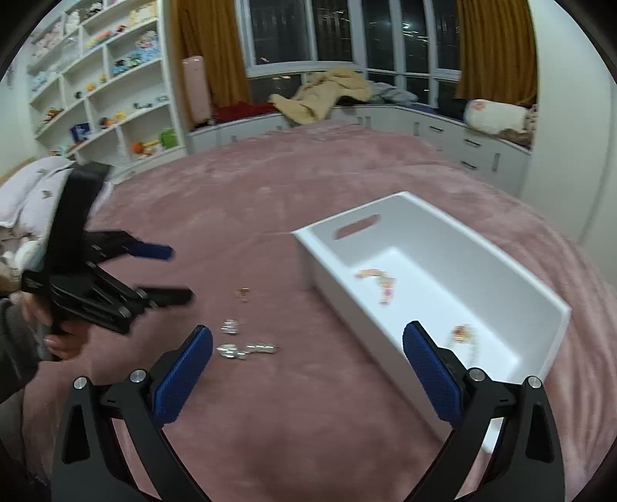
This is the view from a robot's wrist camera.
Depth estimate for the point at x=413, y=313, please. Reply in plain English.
The point at x=413, y=313 has a depth from the camera of 28.4 centimeters.
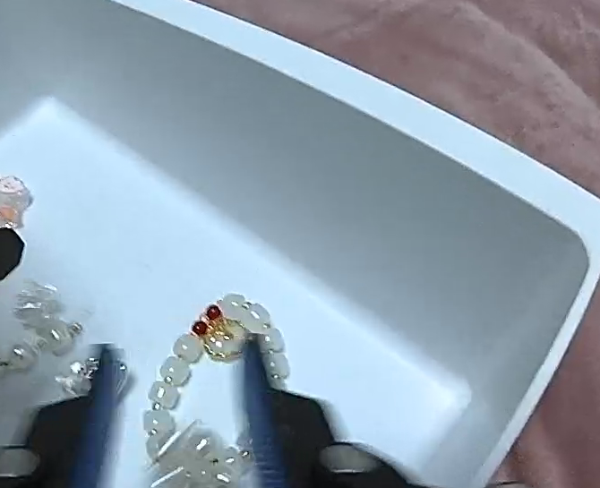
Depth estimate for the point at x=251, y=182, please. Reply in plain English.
The point at x=251, y=182 has a depth from the camera of 20.5 centimeters.
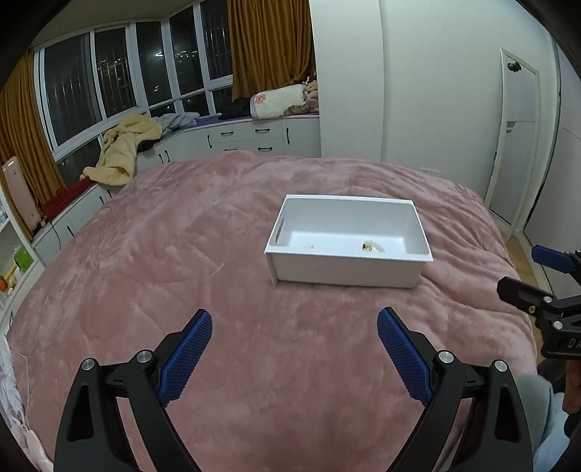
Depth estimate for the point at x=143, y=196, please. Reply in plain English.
The point at x=143, y=196 has a depth from the camera of 81.8 centimeters.
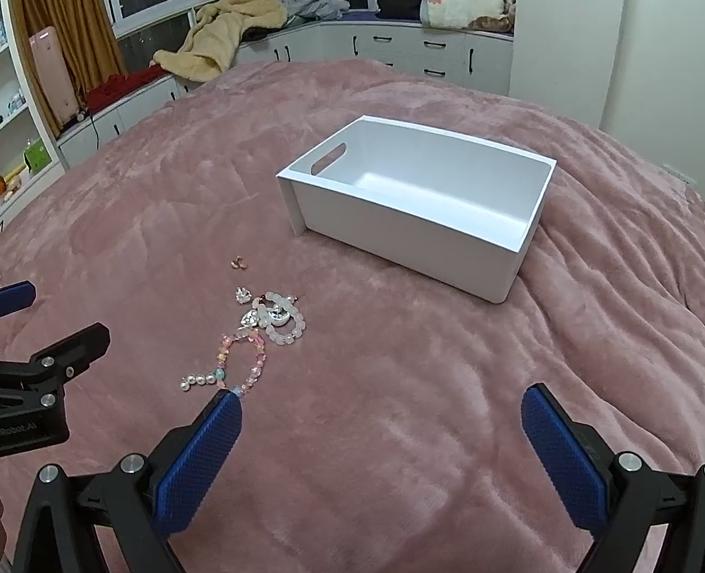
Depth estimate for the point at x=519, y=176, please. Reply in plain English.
The point at x=519, y=176 has a depth from the camera of 38.3 centimeters.
